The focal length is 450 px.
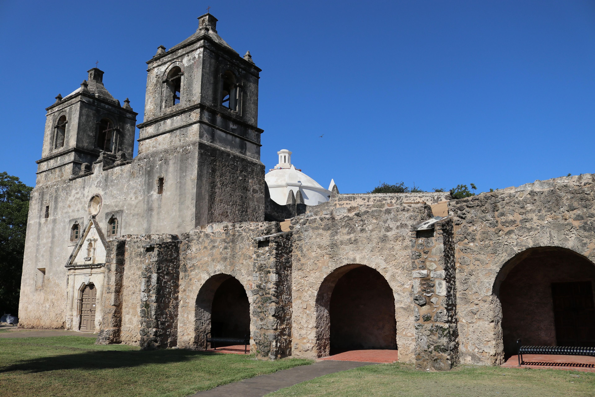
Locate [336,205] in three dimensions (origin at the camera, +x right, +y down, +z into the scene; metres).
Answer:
(1.75, 0.31, 20.55)

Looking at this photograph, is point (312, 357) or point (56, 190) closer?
point (312, 357)

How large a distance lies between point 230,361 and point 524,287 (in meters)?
7.27

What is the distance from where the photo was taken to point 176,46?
19.0 m

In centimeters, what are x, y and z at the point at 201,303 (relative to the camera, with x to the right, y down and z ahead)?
(-283, 311, 1336)

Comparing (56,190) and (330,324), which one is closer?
(330,324)

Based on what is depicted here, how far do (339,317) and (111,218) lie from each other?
11.5 m

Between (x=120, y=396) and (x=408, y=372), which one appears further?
(x=408, y=372)

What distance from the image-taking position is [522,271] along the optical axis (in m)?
11.0

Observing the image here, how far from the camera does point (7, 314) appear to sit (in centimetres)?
2795

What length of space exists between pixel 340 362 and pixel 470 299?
3243 millimetres

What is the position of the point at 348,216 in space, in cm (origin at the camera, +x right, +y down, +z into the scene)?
(124, 44, 1091)

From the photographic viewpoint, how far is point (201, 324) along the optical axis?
13281mm

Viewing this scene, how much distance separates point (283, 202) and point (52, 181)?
20.9 m

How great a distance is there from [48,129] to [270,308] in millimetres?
20378

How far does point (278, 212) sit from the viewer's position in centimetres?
2133

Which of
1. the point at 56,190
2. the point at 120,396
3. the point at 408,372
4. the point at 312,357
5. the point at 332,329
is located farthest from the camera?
the point at 56,190

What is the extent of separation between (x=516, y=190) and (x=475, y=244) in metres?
1.38

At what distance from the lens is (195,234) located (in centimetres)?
1366

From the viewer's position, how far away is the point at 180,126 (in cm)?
1762

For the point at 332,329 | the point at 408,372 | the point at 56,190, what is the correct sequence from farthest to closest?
the point at 56,190
the point at 332,329
the point at 408,372

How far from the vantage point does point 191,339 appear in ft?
43.0

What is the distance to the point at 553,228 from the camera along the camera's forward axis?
8.66m
